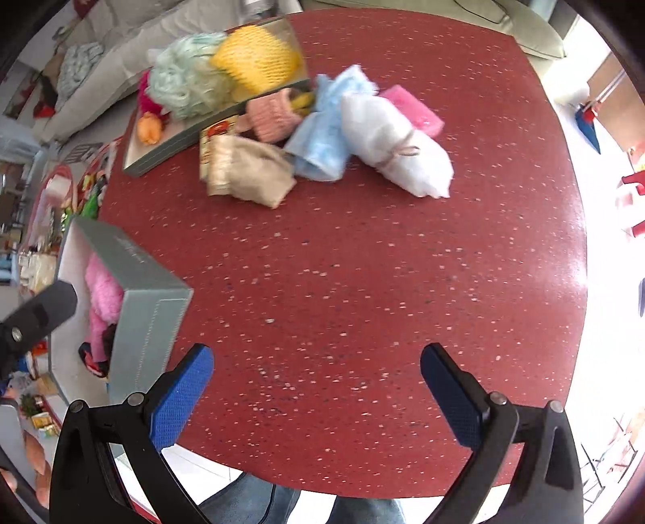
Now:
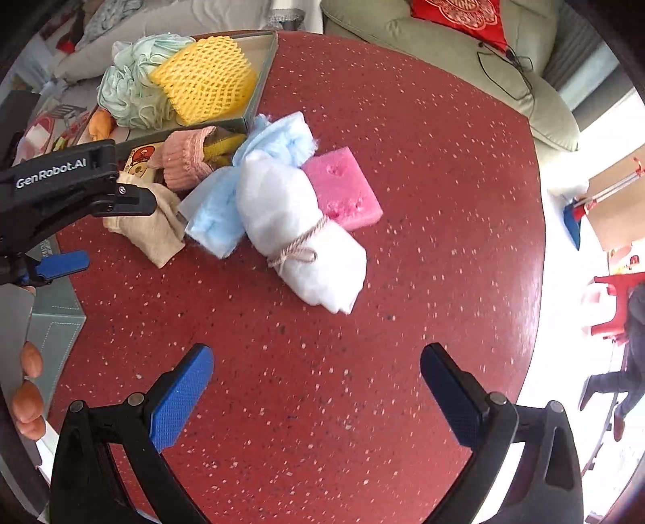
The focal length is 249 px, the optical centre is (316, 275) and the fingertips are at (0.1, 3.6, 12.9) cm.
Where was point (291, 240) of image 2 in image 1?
[398, 142]
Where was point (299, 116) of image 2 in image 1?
[355, 68]
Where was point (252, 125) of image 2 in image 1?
[318, 83]
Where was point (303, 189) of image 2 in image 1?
[392, 109]
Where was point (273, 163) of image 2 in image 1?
[363, 96]
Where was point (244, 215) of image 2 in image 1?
[356, 134]
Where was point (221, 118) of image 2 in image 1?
[286, 84]
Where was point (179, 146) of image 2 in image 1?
[265, 106]
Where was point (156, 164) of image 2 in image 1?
[245, 127]
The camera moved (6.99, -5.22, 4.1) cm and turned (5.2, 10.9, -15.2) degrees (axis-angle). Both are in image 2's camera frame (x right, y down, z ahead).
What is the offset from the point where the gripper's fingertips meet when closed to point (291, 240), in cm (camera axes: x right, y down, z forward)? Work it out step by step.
In image 1: (398, 142)
Lens distortion: too large to triangulate
Depth ~ 14.8 cm
Right of the camera = (x - centre x) * depth / focal length = (291 - 316) * 14.8 / 249 = -1.5 cm
Down from the camera = (y - centre y) * depth / focal length = (240 - 275) * 14.8 / 249 = -2.1 cm
From the fingertips = (right, down, depth) - fingertips = (-1.5, -2.1, 14.8) - (0.1, 3.6, 12.9) = (-1.6, -5.7, 1.9) cm
If I closed now, would that point be between the fingertips? no
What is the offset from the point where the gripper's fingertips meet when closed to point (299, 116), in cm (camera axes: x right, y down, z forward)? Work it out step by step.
In image 1: (355, 68)
Lens distortion: too large to triangulate
Depth ~ 17.2 cm
Right of the camera ~ -1.3 cm
Down from the camera ~ -12.9 cm
From the fingertips = (right, down, depth) - fingertips = (-1.3, -12.9, 17.2) - (0.1, 3.6, 12.9) = (-1.4, -16.5, 4.3) cm
If I closed now, would that point be between the fingertips? no
